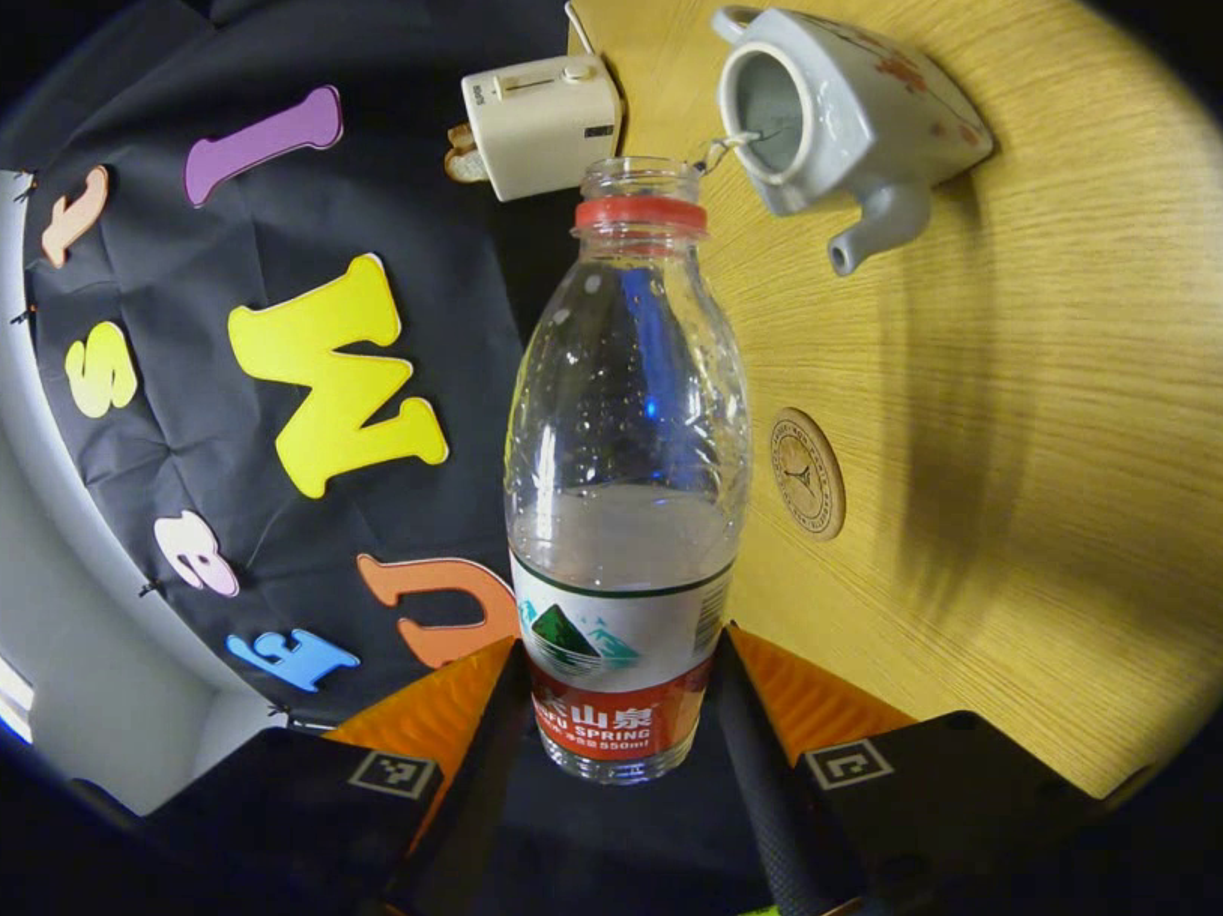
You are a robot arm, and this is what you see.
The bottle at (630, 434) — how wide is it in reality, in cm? 5.4 centimetres
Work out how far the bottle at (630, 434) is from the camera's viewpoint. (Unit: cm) 9.4 centimetres
